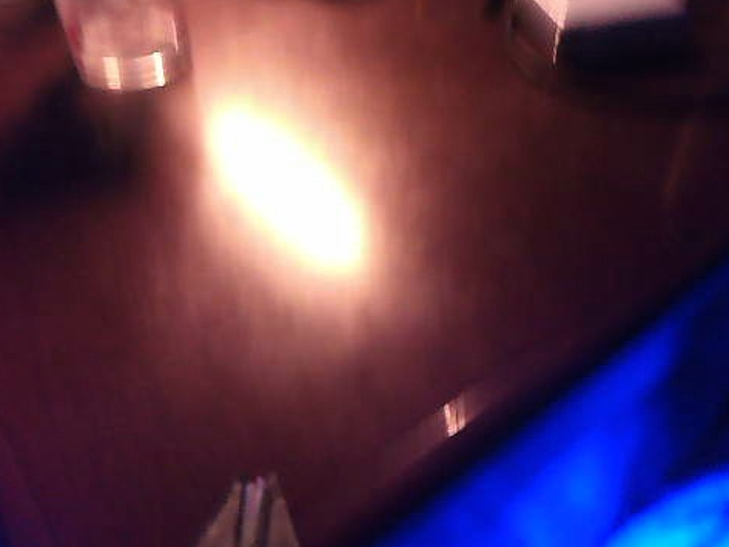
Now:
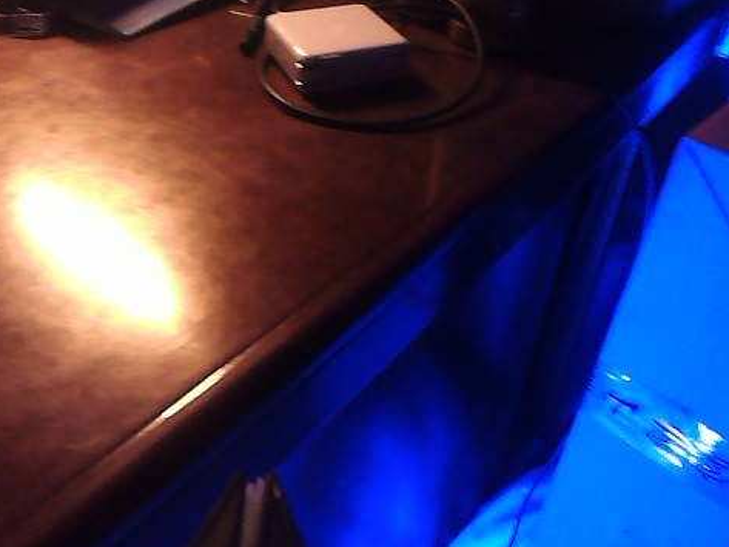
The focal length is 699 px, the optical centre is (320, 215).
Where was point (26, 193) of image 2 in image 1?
[272, 164]
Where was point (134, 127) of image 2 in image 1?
[374, 97]
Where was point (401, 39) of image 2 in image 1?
[679, 4]
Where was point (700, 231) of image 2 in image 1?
out of view
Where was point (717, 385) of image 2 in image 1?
out of view
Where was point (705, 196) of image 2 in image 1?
out of view
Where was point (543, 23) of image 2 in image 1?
out of view
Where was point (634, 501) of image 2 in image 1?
out of view
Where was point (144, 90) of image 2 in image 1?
[381, 56]
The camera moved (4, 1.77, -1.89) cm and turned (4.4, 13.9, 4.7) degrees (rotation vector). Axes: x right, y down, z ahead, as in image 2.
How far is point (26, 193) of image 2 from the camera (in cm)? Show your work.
In image 1: (272, 164)
Lens distortion: small
With the camera's turn undone = (272, 164) rotated by (-4.4, -13.9, -4.7) degrees = (94, 228)
Parallax in x = 94 - 26 = 68 px
Pixels from centre = 94 - 320 = -226 px
Depth = (focal length * move right - pixels from centre * move ahead) / parallax = (699 * 4 - (-226) * (-1.89)) / 68 = (2796 - 427.14) / 68 = 2368.86 / 68 = 34.8 cm
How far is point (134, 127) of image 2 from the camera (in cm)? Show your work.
In image 1: (374, 97)
Lens distortion: small
With the camera's turn undone = (374, 97) rotated by (-4.4, -13.9, -4.7) degrees = (196, 154)
Parallax in x = 196 - 134 = 62 px
Pixels from centre = 196 - 320 = -124 px
Depth = (focal length * move right - pixels from centre * move ahead) / parallax = (699 * 4 - (-124) * (-1.89)) / 62 = (2796 - 234.36) / 62 = 2561.64 / 62 = 41.3 cm
